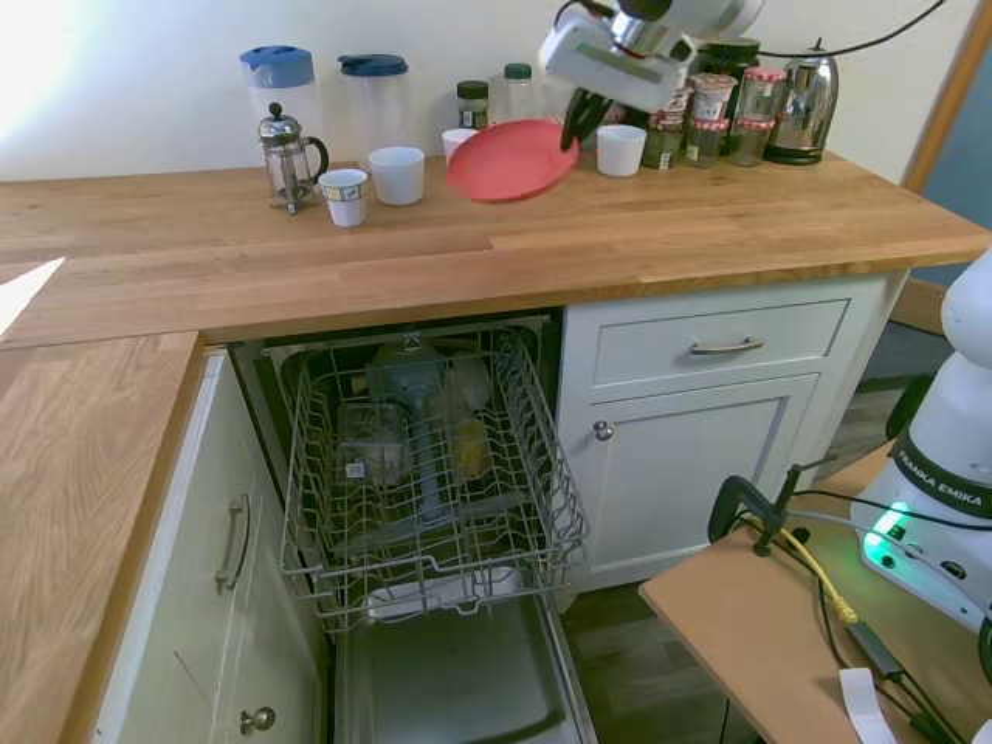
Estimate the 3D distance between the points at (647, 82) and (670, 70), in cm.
3.3
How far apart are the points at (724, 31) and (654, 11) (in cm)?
9.8
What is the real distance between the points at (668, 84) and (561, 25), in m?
0.18
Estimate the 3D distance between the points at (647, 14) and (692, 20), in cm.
5.4
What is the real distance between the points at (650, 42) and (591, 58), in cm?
7.5
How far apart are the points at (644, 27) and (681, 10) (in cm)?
11.9
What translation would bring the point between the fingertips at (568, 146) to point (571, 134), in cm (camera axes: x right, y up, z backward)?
0.1, 0.7, 2.9
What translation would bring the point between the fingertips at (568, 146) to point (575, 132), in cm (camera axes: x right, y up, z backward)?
0.8, 0.9, 3.0
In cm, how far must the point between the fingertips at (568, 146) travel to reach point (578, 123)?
4.7
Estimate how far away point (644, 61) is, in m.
0.80
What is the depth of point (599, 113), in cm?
86.4
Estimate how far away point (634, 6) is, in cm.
63.1
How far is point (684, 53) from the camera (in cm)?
79.1
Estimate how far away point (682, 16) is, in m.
0.64
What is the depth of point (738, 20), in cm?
66.4
